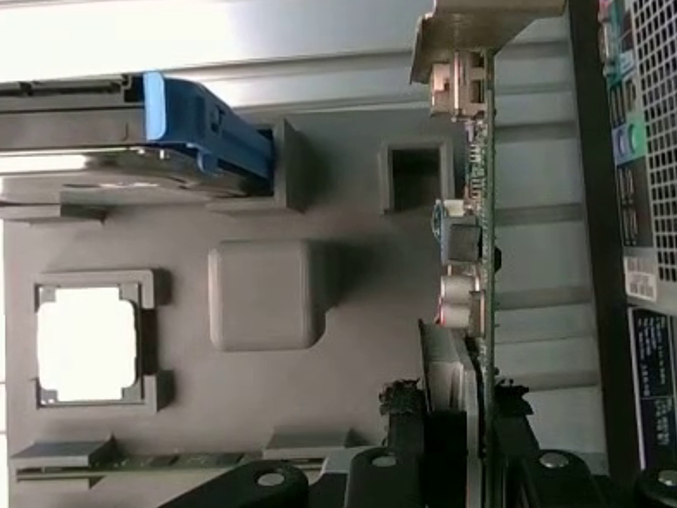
Input: The hard drive seen at (93, 130) and the point at (615, 257): which is further from the camera?
Output: point at (615, 257)
Input: dist the point at (615, 257) to the hard drive seen at (93, 130)? Give it in cm. No need to be exact.
Output: 22
Input: From the camera's point of view, is the point at (90, 47) or the point at (579, 28) farther away?
Output: point at (90, 47)
Input: What's the distance between the point at (650, 381) and the point at (21, 429)? Give it in cm. No need to be exact.
Output: 29
Input: Depth reading at the point at (161, 381)? Give it in cm. No need to be exact.
Output: 33
